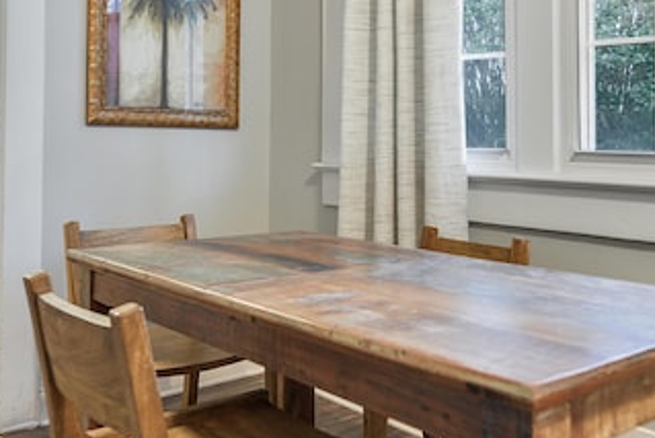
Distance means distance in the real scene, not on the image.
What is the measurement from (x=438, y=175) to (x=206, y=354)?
95cm

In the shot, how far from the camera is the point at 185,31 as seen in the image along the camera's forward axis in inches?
125

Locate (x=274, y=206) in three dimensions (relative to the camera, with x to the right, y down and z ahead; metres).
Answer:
(-0.24, -0.06, 3.52)

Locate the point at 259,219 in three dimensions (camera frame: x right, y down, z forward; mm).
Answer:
(-312, -7, 3529)

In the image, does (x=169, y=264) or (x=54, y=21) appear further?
(x=54, y=21)

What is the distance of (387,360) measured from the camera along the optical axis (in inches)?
42.0

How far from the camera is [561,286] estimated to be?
4.73ft

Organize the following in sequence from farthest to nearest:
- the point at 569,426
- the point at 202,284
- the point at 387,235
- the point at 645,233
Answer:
1. the point at 387,235
2. the point at 645,233
3. the point at 202,284
4. the point at 569,426

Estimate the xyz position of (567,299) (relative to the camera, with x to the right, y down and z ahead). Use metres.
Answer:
(0.43, 0.14, 1.33)

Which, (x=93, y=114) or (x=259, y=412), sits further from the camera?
(x=93, y=114)

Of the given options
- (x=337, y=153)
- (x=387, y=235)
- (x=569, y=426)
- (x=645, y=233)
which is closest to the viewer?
(x=569, y=426)

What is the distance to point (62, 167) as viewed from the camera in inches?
114

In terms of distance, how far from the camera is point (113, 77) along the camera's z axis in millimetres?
2981

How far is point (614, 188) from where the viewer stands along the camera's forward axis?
2.19 metres

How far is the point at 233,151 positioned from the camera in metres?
3.40

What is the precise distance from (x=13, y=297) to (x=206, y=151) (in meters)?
0.97

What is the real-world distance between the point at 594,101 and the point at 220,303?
5.02 ft

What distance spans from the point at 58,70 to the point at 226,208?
94 cm

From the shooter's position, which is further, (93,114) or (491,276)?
(93,114)

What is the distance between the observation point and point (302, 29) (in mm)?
3307

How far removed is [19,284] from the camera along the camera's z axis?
2.79m

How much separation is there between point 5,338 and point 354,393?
2061 millimetres

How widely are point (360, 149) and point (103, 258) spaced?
1.22 m
